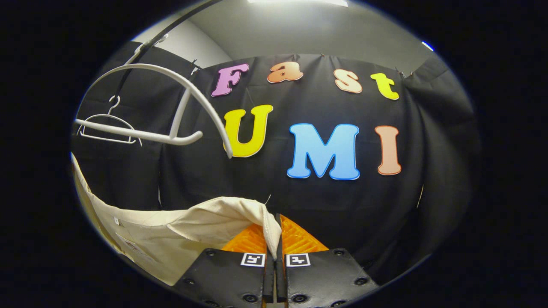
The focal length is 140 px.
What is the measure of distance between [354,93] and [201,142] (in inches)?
37.56

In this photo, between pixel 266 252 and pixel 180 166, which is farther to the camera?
pixel 180 166

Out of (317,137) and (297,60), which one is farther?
(297,60)

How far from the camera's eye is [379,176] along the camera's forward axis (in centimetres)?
51.5

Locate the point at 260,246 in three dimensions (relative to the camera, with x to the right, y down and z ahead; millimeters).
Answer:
(-10, 75, 81)

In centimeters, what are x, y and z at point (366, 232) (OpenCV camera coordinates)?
(46.7, 43.7, 47.9)

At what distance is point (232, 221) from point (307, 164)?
1.670 ft

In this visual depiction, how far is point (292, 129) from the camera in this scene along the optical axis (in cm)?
64.2

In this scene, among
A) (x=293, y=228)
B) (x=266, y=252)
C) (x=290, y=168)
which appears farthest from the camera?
(x=290, y=168)

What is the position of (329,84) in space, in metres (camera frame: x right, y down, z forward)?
(0.320, -0.489, 0.659)

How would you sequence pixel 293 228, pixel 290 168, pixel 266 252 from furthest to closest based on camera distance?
pixel 290 168
pixel 293 228
pixel 266 252

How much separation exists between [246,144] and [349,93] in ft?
2.184

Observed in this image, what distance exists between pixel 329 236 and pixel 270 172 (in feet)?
1.495

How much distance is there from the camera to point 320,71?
0.690 metres

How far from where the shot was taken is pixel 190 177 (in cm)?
67.8

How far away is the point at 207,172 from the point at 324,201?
60.2 cm

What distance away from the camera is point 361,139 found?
0.567 m

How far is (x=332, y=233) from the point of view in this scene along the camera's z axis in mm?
511

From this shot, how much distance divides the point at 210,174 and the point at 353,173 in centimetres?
70.6

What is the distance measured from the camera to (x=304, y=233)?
0.096 metres

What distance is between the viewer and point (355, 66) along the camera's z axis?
64.8cm

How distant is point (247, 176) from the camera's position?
0.630 m
